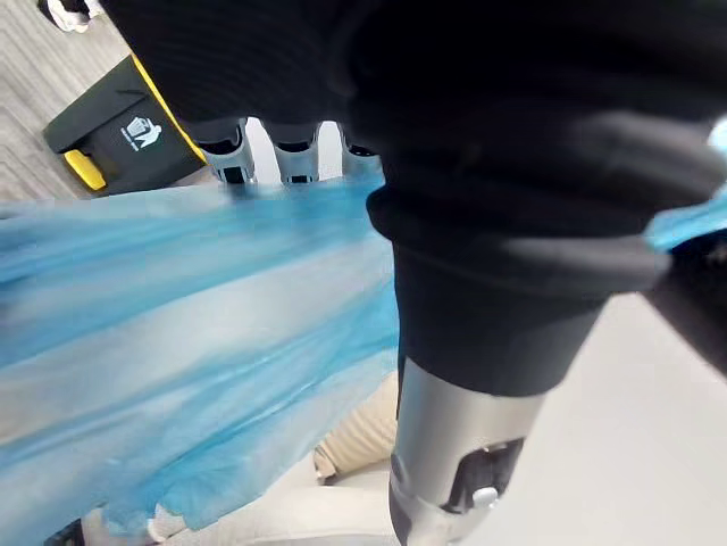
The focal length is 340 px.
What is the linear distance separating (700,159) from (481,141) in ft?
0.12

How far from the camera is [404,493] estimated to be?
0.09m

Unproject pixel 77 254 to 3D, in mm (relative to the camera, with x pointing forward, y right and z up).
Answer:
(111, -95, 9)

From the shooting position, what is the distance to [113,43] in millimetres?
1521

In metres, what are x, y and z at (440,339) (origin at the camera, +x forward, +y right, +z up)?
(0.069, 0.014, -0.011)

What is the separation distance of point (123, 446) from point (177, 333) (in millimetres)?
27

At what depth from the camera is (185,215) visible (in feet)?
0.41

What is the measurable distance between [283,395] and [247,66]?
0.08m

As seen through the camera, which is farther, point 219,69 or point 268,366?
point 268,366

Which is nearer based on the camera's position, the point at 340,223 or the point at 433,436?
the point at 433,436

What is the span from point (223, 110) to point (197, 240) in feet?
0.20

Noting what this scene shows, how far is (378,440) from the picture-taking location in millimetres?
793

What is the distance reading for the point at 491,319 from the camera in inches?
2.42

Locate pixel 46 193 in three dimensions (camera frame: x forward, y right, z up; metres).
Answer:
(0.871, -0.830, 0.228)

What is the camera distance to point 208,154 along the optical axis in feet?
0.38

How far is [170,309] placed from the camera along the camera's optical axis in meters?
0.10

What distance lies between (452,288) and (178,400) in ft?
0.24

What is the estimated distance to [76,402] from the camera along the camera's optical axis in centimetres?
7.6

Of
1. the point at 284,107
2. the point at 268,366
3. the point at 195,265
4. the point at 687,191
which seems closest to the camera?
the point at 687,191

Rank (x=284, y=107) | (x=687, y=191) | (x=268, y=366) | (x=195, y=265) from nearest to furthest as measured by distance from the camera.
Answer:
1. (x=687, y=191)
2. (x=284, y=107)
3. (x=268, y=366)
4. (x=195, y=265)

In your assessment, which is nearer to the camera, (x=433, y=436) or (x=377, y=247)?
(x=433, y=436)

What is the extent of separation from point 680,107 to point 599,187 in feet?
0.04

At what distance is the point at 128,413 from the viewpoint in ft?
0.26
